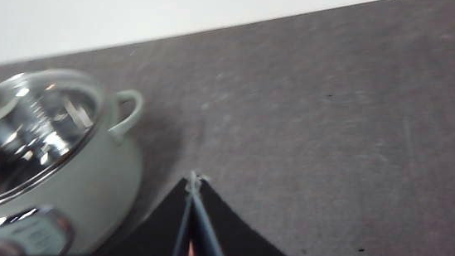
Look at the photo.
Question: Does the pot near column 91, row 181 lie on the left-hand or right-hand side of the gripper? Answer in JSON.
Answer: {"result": "left"}

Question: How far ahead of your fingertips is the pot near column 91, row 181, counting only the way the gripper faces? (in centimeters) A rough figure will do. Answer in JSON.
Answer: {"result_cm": 21}

